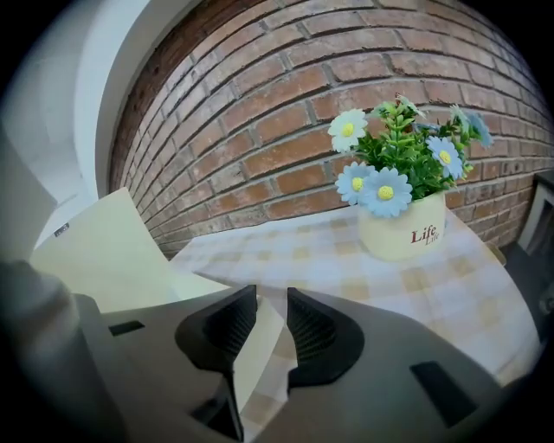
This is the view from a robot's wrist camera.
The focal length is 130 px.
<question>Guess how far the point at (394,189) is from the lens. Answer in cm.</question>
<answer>about 7.2 centimeters</answer>
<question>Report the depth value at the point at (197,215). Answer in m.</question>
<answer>about 0.438 meters</answer>
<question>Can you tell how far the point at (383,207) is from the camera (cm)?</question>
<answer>about 8.1 centimeters</answer>
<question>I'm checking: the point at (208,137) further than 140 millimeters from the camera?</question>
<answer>yes</answer>
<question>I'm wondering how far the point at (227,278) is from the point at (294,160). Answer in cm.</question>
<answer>about 27.4 centimeters</answer>
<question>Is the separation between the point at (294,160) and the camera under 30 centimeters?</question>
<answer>yes</answer>
